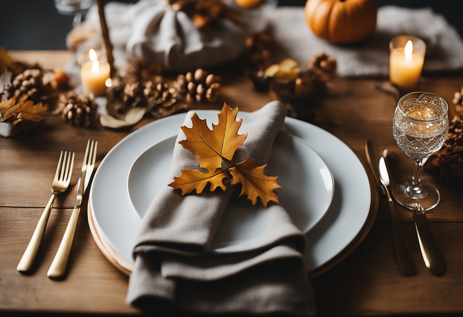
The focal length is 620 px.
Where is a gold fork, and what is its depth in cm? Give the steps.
Position in the image: (72, 221)
Endpoints: (56, 277), (94, 141)
Apparent size = sqrt((94 - 56)**2 + (277 - 141)**2) = 141 px
True size ~ 14.3 cm
Depth = focal length * true size / apparent size = 620 * 14.3 / 141 = 62.9 cm
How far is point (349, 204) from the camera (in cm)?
62.6
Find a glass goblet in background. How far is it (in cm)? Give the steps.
Position in the image: (419, 143)
Endpoints: (411, 209), (422, 92)
Apparent size = sqrt((422 - 411)**2 + (209 - 92)**2) = 118 px
True size ~ 12.4 cm
Depth = focal length * true size / apparent size = 620 * 12.4 / 118 = 65.2 cm
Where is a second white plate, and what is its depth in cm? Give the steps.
Position in the image: (240, 212)
Endpoints: (127, 188), (332, 193)
Apparent size = sqrt((332 - 127)**2 + (193 - 188)**2) = 205 px
True size ~ 21.4 cm
Depth = focal length * true size / apparent size = 620 * 21.4 / 205 = 64.7 cm
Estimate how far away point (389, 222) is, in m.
0.638
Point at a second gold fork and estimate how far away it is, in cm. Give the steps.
Position in the image: (42, 223)
Endpoints: (23, 271), (72, 152)
Apparent size = sqrt((72 - 23)**2 + (271 - 152)**2) = 129 px
True size ~ 13.3 cm
Depth = focal length * true size / apparent size = 620 * 13.3 / 129 = 63.9 cm
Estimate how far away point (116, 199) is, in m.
0.634
